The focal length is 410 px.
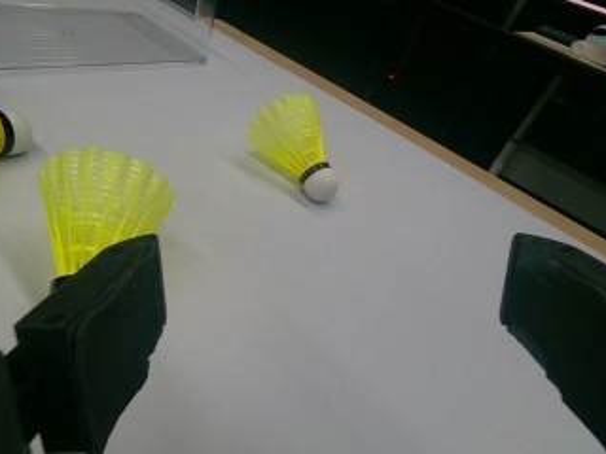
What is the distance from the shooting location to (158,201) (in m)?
0.201

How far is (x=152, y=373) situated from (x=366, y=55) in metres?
1.752

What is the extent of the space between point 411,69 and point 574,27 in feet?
2.118

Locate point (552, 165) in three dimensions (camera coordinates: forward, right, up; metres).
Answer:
(1.570, 0.945, 0.234)

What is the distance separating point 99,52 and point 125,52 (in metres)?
0.028

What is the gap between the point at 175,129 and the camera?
34.2 centimetres

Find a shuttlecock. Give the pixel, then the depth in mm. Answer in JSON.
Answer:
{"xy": [99, 203], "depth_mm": 184}

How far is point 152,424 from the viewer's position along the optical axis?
0.162m

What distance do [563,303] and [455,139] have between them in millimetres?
1875

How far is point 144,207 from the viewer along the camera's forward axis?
0.196m

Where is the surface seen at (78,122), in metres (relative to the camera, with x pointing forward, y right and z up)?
(0.308, -0.170, 0.080)

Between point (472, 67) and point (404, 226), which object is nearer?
point (404, 226)

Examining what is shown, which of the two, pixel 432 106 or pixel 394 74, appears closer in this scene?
pixel 432 106

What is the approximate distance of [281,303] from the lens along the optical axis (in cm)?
23.1

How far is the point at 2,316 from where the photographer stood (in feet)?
0.578

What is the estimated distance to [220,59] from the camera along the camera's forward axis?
0.501 m

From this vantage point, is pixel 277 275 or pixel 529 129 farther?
pixel 529 129

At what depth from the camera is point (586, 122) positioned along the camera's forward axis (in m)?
1.474
